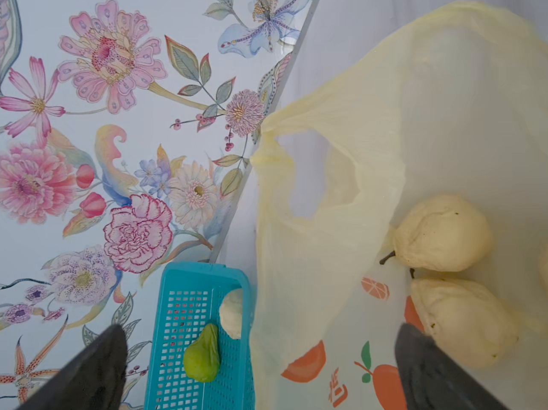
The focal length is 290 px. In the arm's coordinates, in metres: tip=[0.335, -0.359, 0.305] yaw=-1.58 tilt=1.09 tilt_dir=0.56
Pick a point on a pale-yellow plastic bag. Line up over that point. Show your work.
Pale-yellow plastic bag: pixel (313, 257)
Spot straight below the gripper: (456, 314)
Gap right in the image ≈ -0.026 m
Gap up in the image ≈ 0.034 m
Image right, in the arm's axes = (cos(yaw), sin(yaw)) = (cos(-1.58), sin(-1.58)) = (-0.009, -1.000)
Image up, in the arm's axes = (-sin(yaw), cos(yaw)) = (1.000, -0.009)
Move = gap right × image right + gap up × image up = -0.026 × (-0.009, -1.000) + 0.034 × (1.000, -0.009) = (0.034, 0.026) m
Target = tip + move = (0.335, -0.359) + (0.034, 0.026) = (0.369, -0.333) m
Distance to move = √(0.034² + 0.026²) = 0.043 m
Lined up before moving (within 0.02 m)? 0.043 ≥ 0.02, so no
